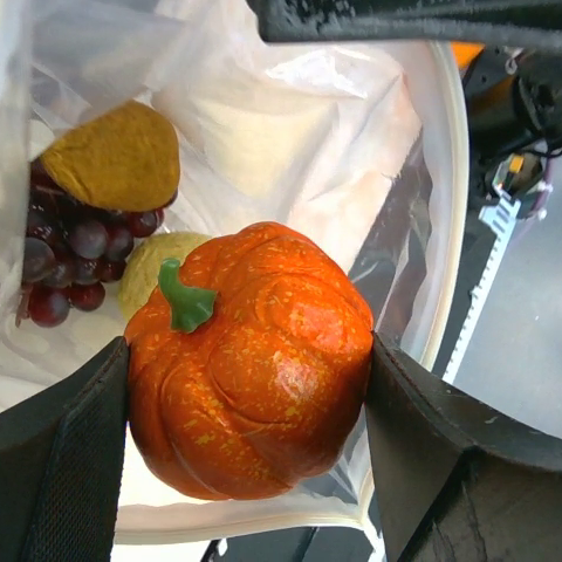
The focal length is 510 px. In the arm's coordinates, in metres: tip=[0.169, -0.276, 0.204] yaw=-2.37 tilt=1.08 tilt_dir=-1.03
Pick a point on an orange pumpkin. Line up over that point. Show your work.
Orange pumpkin: at (249, 330)
Spot straight below the gripper: (253, 346)
Offset right in the picture ≈ -0.012 m
Offset up in the picture ≈ 0.003 m
Picture right, in the arm's axes = (cos(yaw), sin(yaw)) = (cos(-2.37), sin(-2.37)) = (-0.717, -0.697)
Picture up, in the arm's axes = (-sin(yaw), cos(yaw)) = (0.697, -0.717)
Move = offset right · picture right + offset up · picture up = -0.012 · (-0.717, -0.697) + 0.003 · (0.697, -0.717) = (0.011, 0.006) m
Goal = tip + move = (0.169, -0.276) + (0.011, 0.006) = (0.180, -0.270) m
Distance to move = √(0.011² + 0.006²) = 0.013 m
Lined up before the move (within 0.02 m)? 0.013 < 0.02, so yes
